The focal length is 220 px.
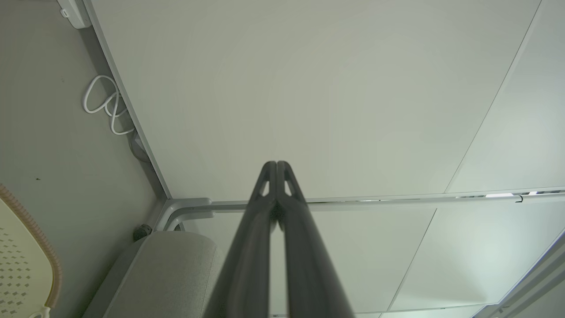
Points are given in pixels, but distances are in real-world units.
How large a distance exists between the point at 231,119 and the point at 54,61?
1.525 feet

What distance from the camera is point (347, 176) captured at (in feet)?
2.828

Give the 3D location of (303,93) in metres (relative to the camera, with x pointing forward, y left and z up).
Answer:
(0.673, -0.062, 0.182)

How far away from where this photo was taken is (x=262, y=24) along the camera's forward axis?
56.5 cm

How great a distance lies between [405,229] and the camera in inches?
39.46

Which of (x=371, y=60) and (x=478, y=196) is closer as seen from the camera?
(x=371, y=60)

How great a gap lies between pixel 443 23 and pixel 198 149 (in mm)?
840

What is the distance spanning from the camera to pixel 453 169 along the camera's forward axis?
33.59 inches

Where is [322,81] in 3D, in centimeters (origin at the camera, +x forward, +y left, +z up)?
(65.3, -11.9, 21.2)

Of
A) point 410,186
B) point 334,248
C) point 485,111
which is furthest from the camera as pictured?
point 334,248

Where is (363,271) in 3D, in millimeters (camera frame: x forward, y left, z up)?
(1202, -451, -675)

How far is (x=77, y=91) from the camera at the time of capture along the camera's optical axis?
56.7cm

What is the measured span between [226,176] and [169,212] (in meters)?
0.295

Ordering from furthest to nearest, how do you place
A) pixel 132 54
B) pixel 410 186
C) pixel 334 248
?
pixel 334 248
pixel 410 186
pixel 132 54

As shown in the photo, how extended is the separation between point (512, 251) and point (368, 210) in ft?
3.199

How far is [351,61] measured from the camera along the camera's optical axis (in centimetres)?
62.1

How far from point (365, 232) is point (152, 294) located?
34.16 inches

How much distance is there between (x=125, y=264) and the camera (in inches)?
23.52

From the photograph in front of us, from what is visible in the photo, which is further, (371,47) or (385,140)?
(385,140)

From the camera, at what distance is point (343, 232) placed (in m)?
1.017

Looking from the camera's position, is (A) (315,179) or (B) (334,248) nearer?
(A) (315,179)

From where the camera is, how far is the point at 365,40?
592mm

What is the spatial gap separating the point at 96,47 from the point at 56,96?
0.218 meters
